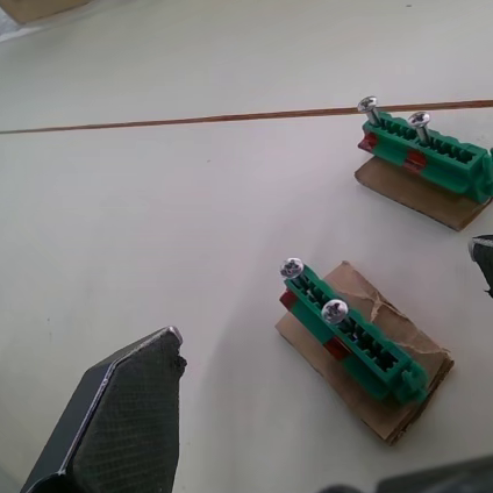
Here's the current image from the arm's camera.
### What is the true length of the green screw holder at (372, 359), not its size in pixels? Give it in mm.
47 mm

### At what distance from the camera does the green screw holder at (372, 359) appear? Give it in mm.
111 mm

